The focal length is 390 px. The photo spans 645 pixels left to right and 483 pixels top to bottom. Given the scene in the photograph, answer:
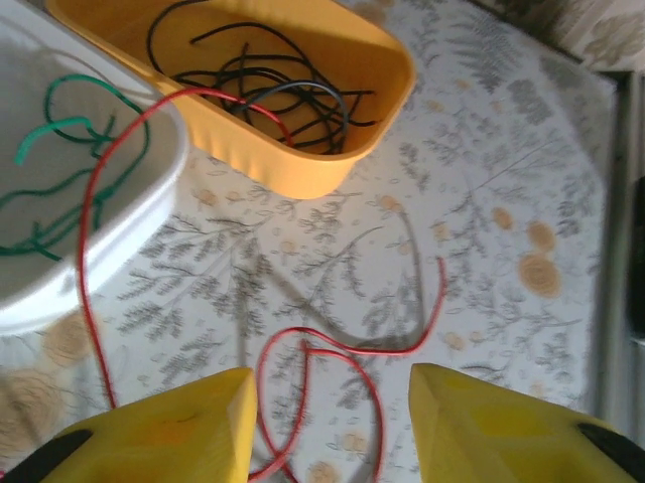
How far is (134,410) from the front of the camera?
0.07 meters

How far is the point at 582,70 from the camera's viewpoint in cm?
49.3

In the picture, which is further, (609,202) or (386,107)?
(609,202)

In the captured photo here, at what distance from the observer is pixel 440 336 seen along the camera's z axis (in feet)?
0.90

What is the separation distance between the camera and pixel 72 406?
0.20m

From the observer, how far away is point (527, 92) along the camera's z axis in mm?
442

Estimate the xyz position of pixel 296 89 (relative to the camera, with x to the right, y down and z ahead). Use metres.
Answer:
(-0.025, -0.133, 0.339)

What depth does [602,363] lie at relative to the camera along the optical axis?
29.8 cm

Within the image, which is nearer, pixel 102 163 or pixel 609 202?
pixel 102 163

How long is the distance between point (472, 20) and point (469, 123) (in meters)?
0.19

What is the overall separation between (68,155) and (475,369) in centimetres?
31.4

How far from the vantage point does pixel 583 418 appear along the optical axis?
65 mm

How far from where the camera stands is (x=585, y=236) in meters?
0.36

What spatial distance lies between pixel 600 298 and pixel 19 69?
483 millimetres

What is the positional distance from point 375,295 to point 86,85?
9.35 inches

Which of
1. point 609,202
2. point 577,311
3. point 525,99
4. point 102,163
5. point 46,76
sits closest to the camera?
point 102,163

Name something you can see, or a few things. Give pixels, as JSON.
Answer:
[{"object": "red cable", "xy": [348, 350]}]

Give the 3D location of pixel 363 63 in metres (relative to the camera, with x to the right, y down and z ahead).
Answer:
(0.032, -0.155, 0.338)
